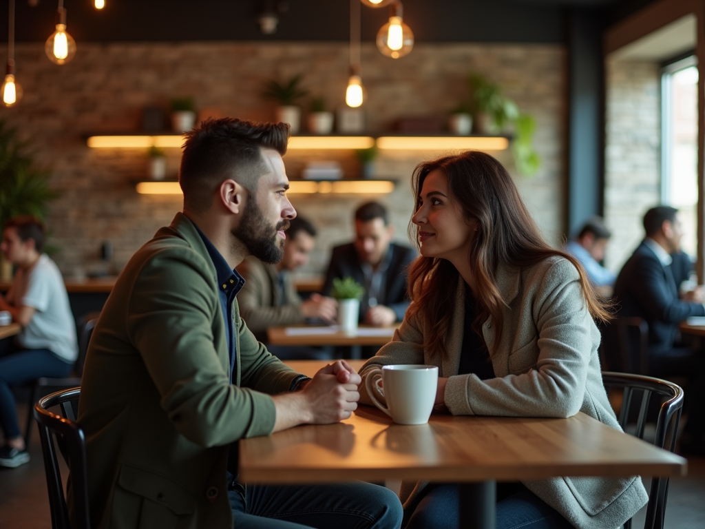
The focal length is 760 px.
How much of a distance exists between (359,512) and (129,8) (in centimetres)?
640

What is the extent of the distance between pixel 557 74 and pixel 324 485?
628 cm

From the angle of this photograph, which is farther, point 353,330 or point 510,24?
point 510,24

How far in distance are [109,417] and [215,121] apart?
660mm

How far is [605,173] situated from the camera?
700cm

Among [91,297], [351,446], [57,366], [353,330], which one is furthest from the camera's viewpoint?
[91,297]

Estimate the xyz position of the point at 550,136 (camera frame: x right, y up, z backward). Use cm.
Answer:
(189, 123, -726)

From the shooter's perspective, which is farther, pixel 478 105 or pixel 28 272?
pixel 478 105

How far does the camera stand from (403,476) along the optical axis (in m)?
1.14

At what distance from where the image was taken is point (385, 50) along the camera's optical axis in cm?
353

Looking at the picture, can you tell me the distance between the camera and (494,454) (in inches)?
48.0

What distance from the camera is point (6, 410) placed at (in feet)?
12.6

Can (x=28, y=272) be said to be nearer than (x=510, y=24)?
Yes

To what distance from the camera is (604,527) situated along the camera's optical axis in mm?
1591

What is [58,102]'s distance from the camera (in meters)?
7.04

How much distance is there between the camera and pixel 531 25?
7.17 metres

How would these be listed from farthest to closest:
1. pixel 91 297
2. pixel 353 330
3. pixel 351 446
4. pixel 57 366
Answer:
1. pixel 91 297
2. pixel 57 366
3. pixel 353 330
4. pixel 351 446

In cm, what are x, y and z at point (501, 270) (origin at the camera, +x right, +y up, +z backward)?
(35, -1, -180)

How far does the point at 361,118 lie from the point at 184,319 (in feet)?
19.2

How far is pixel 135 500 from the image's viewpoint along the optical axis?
136cm

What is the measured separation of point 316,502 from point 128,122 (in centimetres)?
603

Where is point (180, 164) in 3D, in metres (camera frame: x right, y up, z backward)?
(-0.38, 0.22, -1.68)

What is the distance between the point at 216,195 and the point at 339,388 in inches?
18.9
